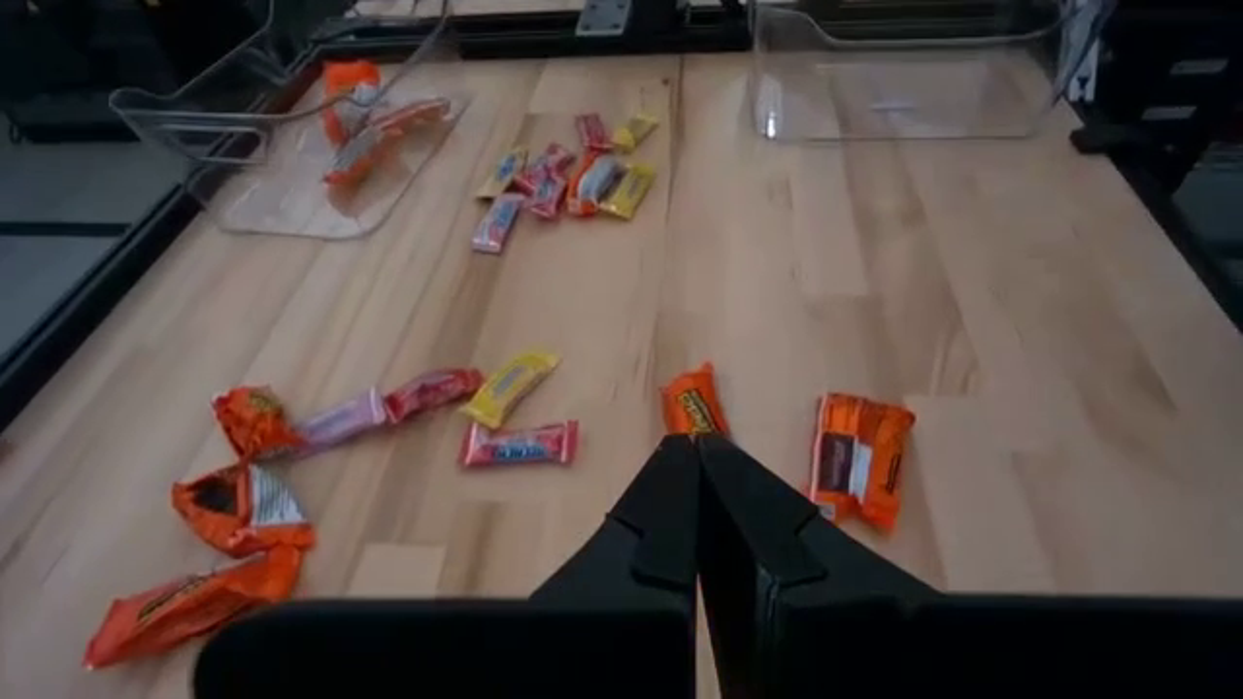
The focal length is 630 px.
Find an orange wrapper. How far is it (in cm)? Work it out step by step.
Pixel: (861, 426)
Endpoints: (814, 454), (900, 469)
Span in the image = √((900 − 814)² + (469 − 454)²) = 87 px
True span ≈ 4.3 cm
Depth = focal length × true span / span in the image = 630 × 4.3 / 87 = 31.1 cm
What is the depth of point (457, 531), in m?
0.310
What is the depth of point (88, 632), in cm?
28.9
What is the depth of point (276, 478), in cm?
31.8
